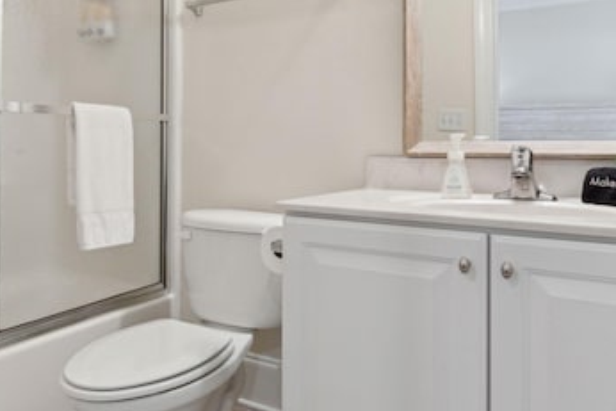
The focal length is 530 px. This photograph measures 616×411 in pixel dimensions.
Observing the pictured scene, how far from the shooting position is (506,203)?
1.23 m

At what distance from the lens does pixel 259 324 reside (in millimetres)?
1654

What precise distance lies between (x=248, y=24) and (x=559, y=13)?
0.99 meters

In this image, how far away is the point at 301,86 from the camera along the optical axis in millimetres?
1739

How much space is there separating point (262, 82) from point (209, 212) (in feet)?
1.60

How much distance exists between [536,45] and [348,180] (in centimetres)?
66

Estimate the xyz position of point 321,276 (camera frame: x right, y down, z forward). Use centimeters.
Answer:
(3, 15, 119)

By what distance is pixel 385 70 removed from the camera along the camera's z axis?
62.6 inches

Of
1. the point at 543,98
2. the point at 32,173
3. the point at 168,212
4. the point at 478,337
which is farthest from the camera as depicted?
the point at 168,212

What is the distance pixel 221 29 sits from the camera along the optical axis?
1888 mm

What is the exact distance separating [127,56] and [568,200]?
151 centimetres

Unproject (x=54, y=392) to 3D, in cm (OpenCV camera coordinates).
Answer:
(-78, 56, 166)

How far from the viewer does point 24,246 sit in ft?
5.41

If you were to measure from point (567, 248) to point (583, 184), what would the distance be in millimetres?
454

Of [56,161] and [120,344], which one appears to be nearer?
[120,344]

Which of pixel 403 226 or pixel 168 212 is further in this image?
pixel 168 212

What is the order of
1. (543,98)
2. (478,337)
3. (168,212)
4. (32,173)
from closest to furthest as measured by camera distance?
(478,337), (543,98), (32,173), (168,212)

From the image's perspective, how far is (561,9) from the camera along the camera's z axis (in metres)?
1.34

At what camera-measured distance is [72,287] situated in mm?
1788

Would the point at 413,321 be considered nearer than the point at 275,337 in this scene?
Yes

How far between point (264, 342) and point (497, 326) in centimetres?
105

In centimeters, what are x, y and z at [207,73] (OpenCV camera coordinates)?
(-38, -50, 194)

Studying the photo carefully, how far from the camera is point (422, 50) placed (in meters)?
1.53
